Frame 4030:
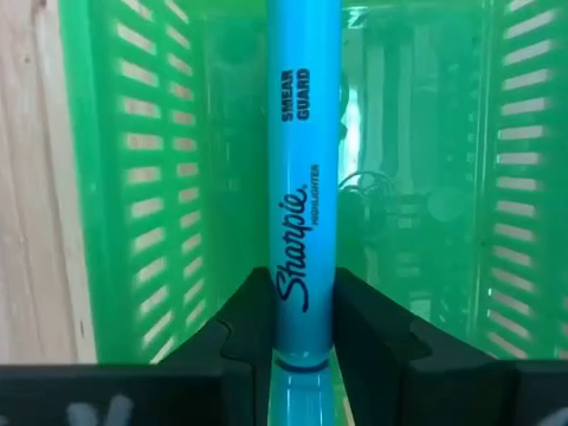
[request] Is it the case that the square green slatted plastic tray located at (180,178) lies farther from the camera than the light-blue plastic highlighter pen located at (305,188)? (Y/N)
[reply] Y
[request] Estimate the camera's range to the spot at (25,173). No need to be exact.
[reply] 5 inches
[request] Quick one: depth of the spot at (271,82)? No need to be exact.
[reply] 4 inches
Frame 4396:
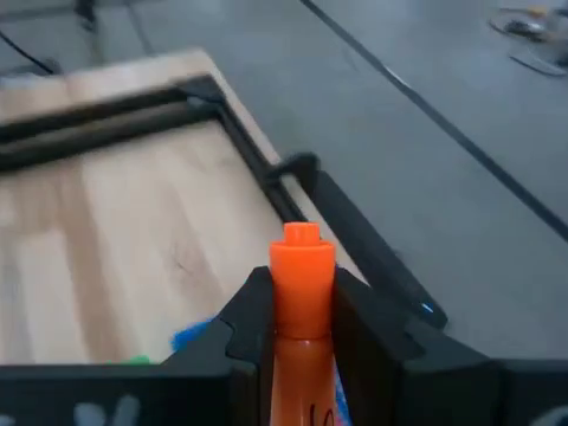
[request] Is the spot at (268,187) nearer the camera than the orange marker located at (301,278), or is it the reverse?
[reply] The orange marker located at (301,278)
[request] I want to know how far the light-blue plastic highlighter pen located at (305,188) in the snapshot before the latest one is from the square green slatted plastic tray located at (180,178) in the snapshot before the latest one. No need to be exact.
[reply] 2 inches
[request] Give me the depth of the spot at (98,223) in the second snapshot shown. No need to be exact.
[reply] 16 inches
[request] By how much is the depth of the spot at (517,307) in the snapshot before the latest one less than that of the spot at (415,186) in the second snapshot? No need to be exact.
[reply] 62 inches
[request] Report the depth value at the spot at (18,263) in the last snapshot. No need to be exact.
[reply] 15 inches
